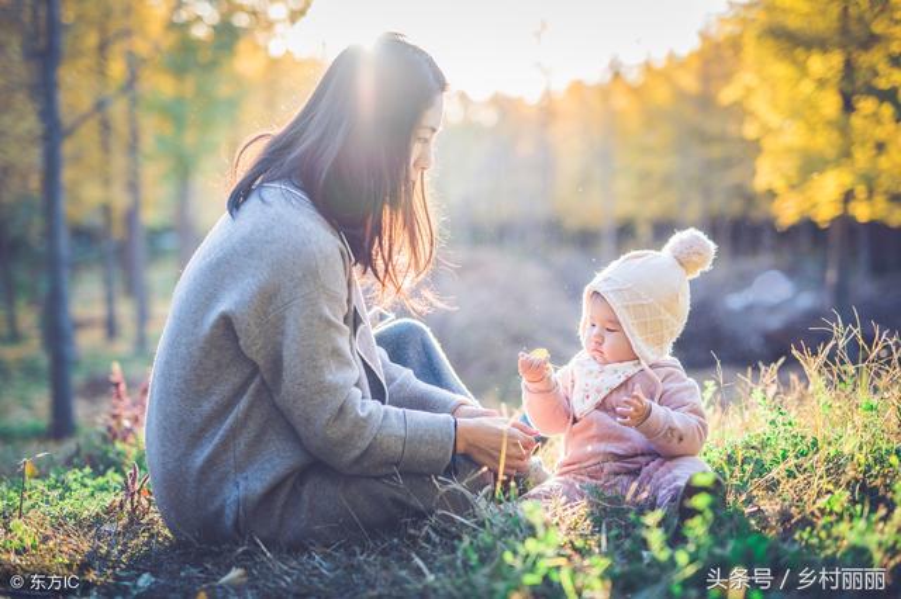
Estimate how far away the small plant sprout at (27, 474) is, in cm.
394.7
